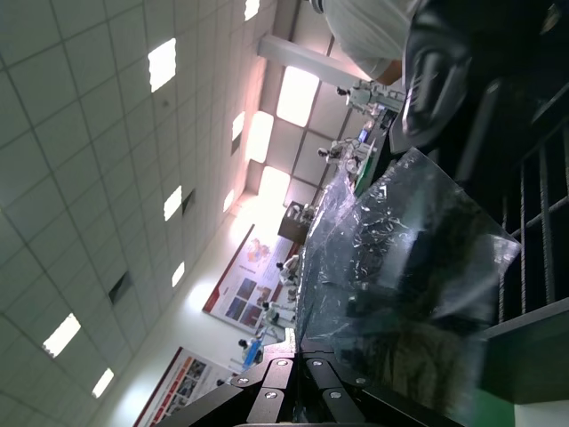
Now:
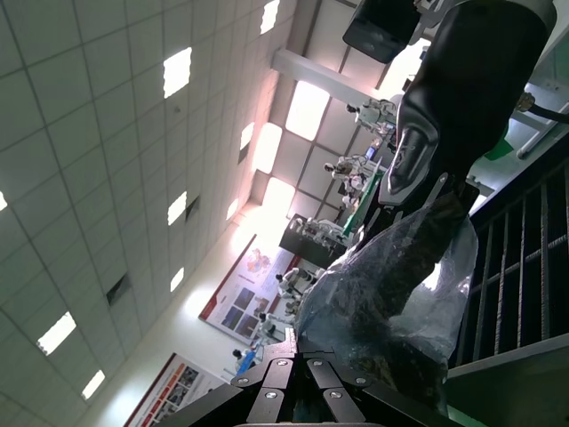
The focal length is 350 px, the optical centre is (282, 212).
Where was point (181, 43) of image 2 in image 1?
[165, 34]
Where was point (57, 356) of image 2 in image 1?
[64, 357]
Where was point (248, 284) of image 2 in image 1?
[249, 274]
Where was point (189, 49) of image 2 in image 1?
[173, 40]
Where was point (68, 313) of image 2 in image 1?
[71, 315]
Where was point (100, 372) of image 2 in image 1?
[108, 370]
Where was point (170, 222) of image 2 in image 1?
[166, 218]
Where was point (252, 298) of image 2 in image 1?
[254, 288]
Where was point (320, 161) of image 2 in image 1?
[313, 147]
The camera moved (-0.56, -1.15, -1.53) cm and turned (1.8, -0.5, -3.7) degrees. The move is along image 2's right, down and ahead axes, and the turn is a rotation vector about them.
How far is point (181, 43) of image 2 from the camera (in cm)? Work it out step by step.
Same point in image 1: (165, 34)
Lens distortion: small
Corrected for the turn = (165, 34) rotated by (-1.8, 0.5, 3.7) degrees = (181, 41)
Shift in y = 41 − 43 = -2 px, too small to triangulate
Depth by eye ≈ 440.1 cm
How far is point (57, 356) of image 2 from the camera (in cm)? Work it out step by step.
Same point in image 1: (64, 357)
Lens distortion: small
Corrected for the turn = (64, 357) rotated by (-1.8, 0.5, 3.7) degrees = (56, 355)
Shift in x = 56 − 57 = -1 px, too small to triangulate
Depth by eye ≈ 506.8 cm
